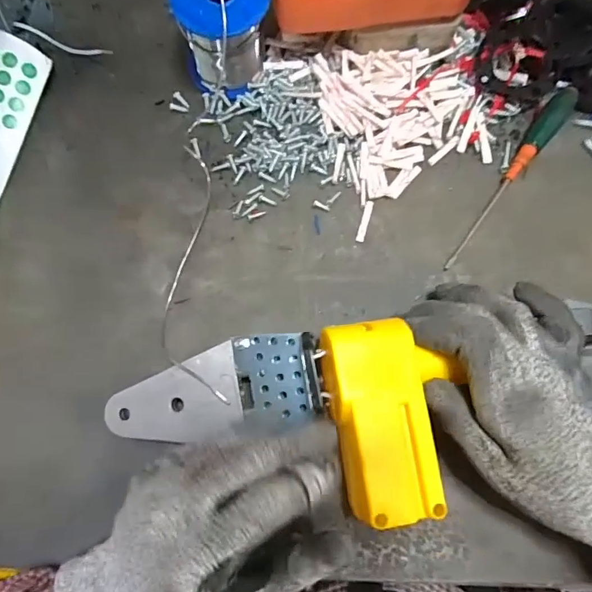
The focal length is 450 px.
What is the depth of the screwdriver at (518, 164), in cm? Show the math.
Edge pixels: (578, 96), (444, 265)
True span across the line of sight ~ 14.9 cm
Apparent span = sqrt((578 - 444)**2 + (265 - 96)**2) = 216 px
Distance = focal length * true span / apparent span = 450 * 14.9 / 216 = 31.0 cm
